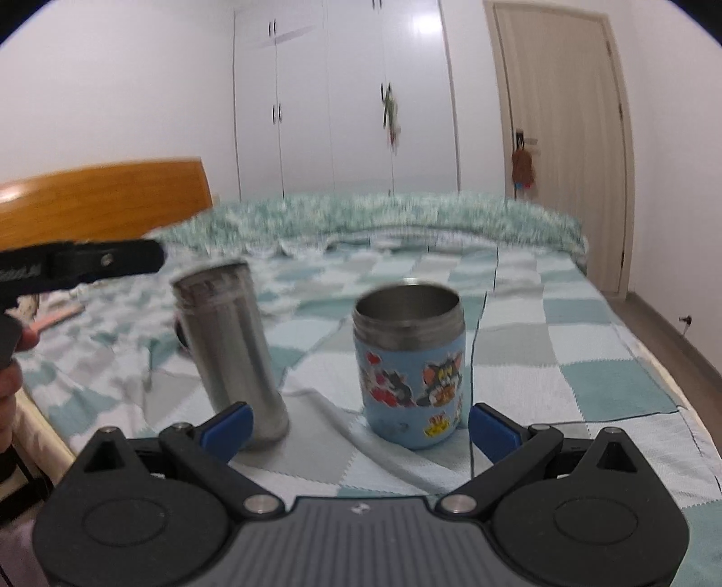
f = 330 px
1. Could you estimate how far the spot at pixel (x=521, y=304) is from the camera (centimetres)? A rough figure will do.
49 centimetres
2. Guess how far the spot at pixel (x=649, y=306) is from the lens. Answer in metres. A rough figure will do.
1.56 metres
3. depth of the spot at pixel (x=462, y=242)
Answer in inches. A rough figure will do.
37 inches
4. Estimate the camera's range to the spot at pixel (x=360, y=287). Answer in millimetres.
686 millimetres
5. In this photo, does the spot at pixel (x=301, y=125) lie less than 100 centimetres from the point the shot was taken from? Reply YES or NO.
NO
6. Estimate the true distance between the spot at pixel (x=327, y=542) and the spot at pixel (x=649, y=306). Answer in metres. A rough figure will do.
2.40 metres
